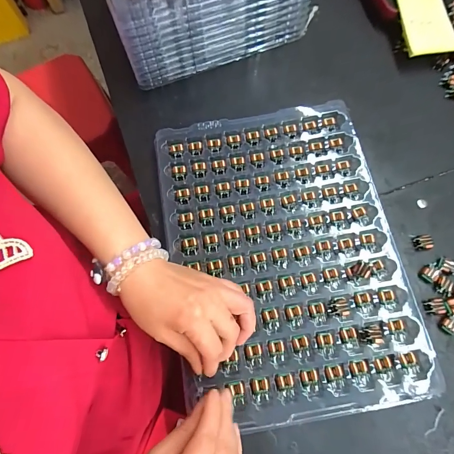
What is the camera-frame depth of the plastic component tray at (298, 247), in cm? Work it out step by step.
Opposite edges: (265, 116), (319, 421)
Physical span across the view ≈ 33.3 cm
Apparent span = sqrt((319 - 265)^2 + (421 - 116)^2) = 310 px
Focal length ≈ 290 px
Depth = focal length * physical span / apparent span = 290 * 33.3 / 310 = 31.2 cm
